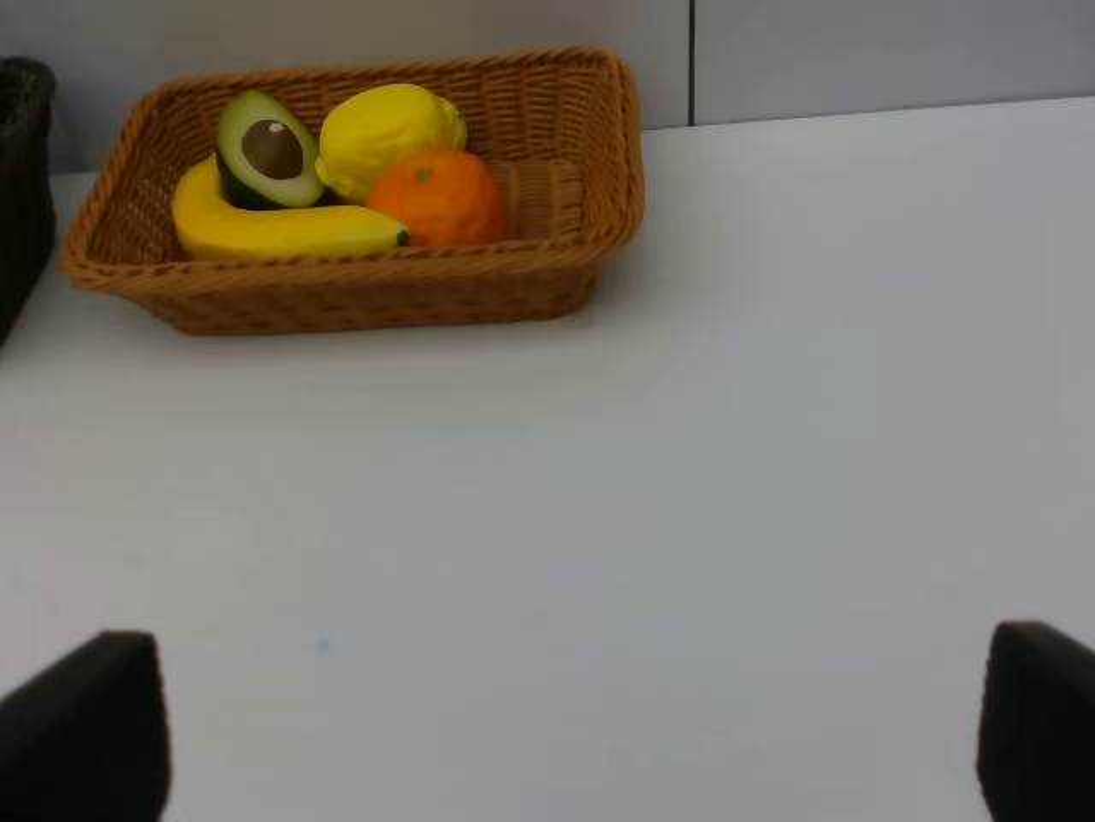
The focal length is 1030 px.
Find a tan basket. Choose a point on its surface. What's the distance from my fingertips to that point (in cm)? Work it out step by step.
Where the fingertips would meet: pixel (586, 681), depth ≈ 12.0 cm
Tan basket: pixel (344, 291), depth ≈ 52.7 cm
Forward = object depth - fingertip depth = 52.7 - 12.0 = 40.7 cm
Right of the fingertips ≈ -10.7 cm
Down from the fingertips ≈ -9.4 cm
Distance = √(forward² + right² + down²) = √(40.7² + (-10.7)² + (-9.4)²) = 43.1 cm
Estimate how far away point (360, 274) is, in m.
0.499
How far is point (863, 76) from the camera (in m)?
0.643
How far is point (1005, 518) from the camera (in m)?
0.446
